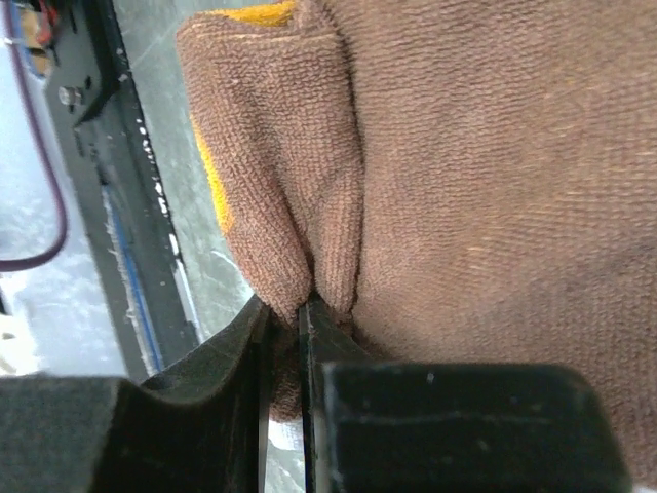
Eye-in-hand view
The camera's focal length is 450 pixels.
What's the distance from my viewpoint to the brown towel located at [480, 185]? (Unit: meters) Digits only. 0.101
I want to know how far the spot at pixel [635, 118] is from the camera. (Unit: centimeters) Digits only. 7.8
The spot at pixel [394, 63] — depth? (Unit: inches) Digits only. 4.0
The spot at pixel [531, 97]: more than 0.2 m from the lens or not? No.
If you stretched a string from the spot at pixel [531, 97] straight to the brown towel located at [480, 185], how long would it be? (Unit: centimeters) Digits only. 2.0
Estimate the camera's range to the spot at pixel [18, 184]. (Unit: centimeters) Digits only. 43.9
